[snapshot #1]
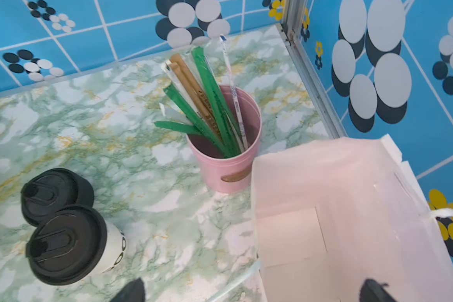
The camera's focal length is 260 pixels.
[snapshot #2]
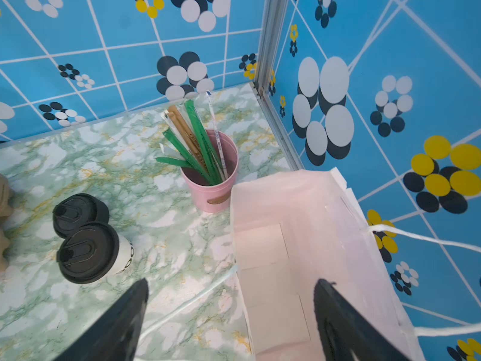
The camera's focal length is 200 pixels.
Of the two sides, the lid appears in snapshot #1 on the left.
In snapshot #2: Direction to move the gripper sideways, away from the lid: right.
